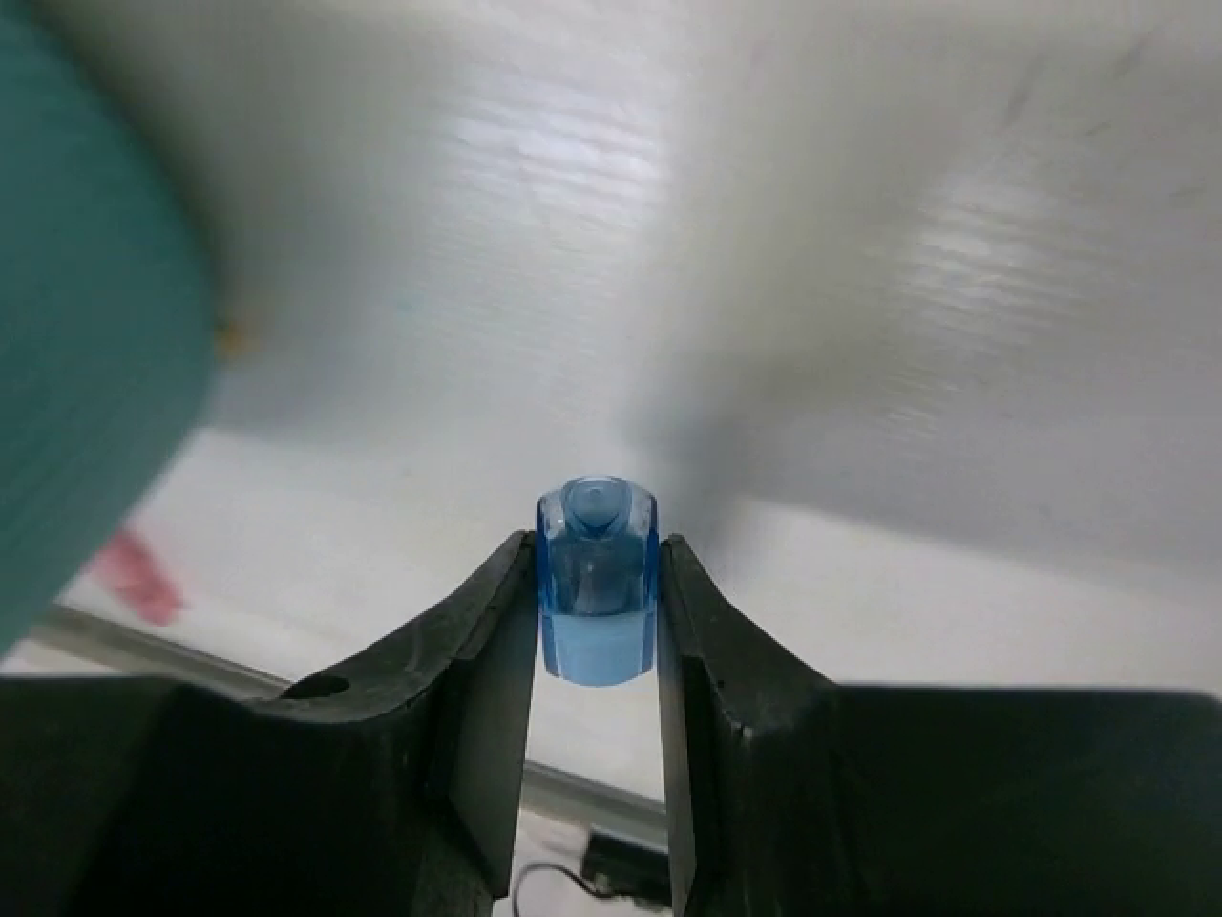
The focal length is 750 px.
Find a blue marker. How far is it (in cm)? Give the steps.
Pixel: (596, 618)
Edges: (597, 478), (597, 686)
Size in pixels = 686 - 478 = 208 px
Actual size ~ 4.3 cm
Distance = focal length * actual size / size in pixels = 750 * 4.3 / 208 = 15.5 cm
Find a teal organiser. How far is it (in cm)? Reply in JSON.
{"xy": [86, 327], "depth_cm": 12.5}
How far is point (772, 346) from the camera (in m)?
0.15
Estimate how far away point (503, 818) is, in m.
0.10
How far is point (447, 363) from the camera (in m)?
0.18
